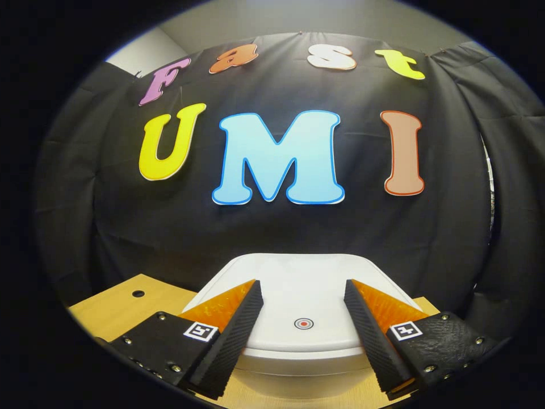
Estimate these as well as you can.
Q: Is the point at x=300, y=124 located more distant from the camera compared to the white bin located at x=301, y=340?
A. No
B. Yes
A: B
Q: Is the point at x=183, y=220 located more distant from the camera compared to the point at x=357, y=146?
A. Yes
B. No
A: A
Q: Length of the straight line joining the white bin located at x=301, y=340 and the point at x=425, y=195?
A. 401 mm
B. 277 mm
C. 580 mm
A: C
Q: What's the straight distance from the point at x=183, y=220 over to the point at x=284, y=249?
A. 331 mm
B. 510 mm
A: A
Q: Camera-to-point at x=425, y=195 range?
A. 412 mm
B. 612 mm
A: A
